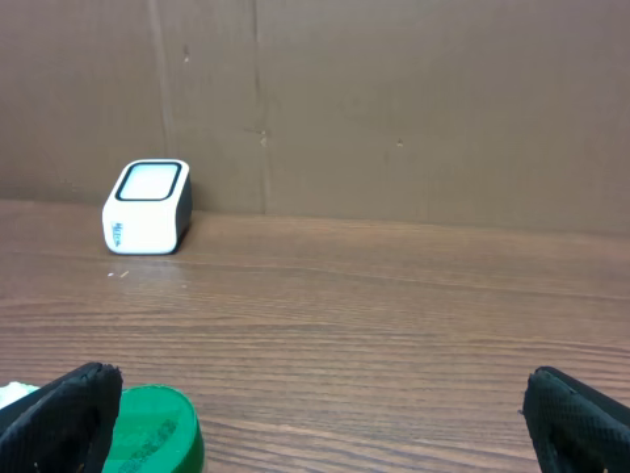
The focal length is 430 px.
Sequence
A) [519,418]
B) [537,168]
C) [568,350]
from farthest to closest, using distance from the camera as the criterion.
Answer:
[537,168]
[568,350]
[519,418]

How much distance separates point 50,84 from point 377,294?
1.837ft

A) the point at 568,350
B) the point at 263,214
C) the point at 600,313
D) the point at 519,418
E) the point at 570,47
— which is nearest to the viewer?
the point at 519,418

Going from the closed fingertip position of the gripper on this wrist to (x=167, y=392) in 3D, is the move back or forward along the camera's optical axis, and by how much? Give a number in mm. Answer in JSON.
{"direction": "forward", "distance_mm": 133}

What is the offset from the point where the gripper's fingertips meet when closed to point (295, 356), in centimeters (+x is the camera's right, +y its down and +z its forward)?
(-1.8, 7.1, 27.8)

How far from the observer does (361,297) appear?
0.452 metres

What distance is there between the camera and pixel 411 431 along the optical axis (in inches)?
11.89

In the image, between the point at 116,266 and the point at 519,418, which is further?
the point at 116,266

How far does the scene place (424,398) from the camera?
329 mm

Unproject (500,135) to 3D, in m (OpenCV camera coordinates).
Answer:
(0.244, -0.132, 0.550)

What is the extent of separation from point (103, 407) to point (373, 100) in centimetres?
52.7

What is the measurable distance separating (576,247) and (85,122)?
71.9cm

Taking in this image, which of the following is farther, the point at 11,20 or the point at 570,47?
the point at 11,20

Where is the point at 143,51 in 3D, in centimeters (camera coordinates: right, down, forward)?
(-23.2, -25.1, 57.9)

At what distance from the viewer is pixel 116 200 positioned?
20.82 inches

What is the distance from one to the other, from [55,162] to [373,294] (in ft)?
1.817

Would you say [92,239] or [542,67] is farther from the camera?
[92,239]

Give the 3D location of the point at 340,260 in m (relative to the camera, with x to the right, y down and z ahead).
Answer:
(0.032, 0.030, 0.523)

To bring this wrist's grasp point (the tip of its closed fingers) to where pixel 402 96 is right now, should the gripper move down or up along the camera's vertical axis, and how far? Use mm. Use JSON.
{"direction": "up", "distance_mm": 216}

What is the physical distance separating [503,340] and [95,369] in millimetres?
378

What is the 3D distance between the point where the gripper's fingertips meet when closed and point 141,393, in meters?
0.170

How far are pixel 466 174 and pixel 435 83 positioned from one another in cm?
13.0

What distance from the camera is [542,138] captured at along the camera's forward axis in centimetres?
54.3

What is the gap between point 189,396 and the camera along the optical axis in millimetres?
333

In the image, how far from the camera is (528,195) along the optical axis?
1.898ft

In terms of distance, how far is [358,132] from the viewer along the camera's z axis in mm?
578

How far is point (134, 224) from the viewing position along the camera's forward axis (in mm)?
518
